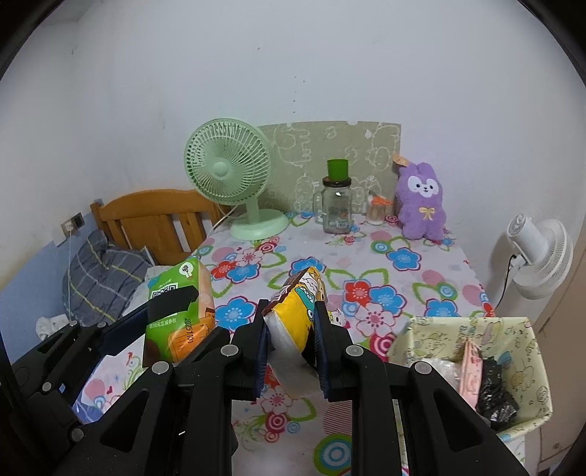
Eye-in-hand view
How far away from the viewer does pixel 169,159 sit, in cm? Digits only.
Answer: 70.4
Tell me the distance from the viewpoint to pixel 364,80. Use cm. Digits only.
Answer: 45.2
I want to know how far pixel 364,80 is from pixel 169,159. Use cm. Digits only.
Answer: 70.6
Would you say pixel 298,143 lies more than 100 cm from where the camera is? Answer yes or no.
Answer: No.
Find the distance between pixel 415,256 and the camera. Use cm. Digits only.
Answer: 45.7
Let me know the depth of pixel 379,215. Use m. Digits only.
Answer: 0.578
